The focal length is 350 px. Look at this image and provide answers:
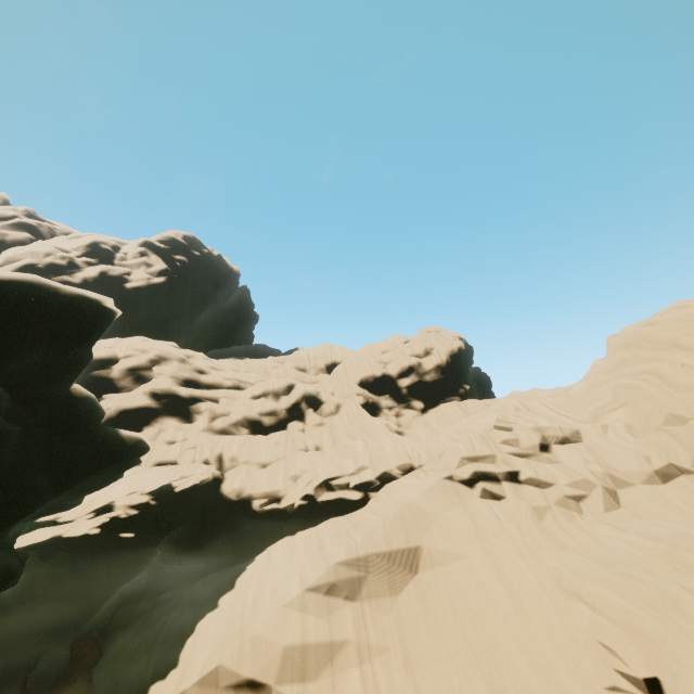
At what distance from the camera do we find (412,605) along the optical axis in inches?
544

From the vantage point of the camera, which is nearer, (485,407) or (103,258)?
(485,407)

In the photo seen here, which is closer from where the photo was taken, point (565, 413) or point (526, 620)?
point (526, 620)

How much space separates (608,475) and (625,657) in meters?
8.61

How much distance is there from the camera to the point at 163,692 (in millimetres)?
13180

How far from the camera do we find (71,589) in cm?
1820

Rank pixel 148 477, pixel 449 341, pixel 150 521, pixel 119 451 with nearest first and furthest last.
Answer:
pixel 119 451
pixel 150 521
pixel 148 477
pixel 449 341

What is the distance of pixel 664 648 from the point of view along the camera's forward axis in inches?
365

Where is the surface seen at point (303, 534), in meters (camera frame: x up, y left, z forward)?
(-10.60, 2.49, 19.67)

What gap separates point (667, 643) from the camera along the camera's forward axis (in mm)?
9352

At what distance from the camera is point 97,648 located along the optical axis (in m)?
19.5

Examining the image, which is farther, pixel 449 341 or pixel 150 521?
pixel 449 341

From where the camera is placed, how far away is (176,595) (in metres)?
21.9

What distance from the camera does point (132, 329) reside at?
4778cm

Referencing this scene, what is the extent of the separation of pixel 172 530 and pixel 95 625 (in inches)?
310

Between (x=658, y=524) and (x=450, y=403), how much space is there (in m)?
19.2

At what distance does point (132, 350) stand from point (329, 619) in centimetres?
2925

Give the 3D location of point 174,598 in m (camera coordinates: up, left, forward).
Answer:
(-15.68, 10.80, 21.67)

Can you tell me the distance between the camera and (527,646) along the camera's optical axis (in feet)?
38.3

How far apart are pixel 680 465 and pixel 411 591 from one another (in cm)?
1309

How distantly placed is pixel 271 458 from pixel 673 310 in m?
28.8

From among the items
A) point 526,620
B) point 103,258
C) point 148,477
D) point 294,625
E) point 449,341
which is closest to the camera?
point 526,620

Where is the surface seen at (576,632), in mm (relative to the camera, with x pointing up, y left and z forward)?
(-9141, -7337, 11102)
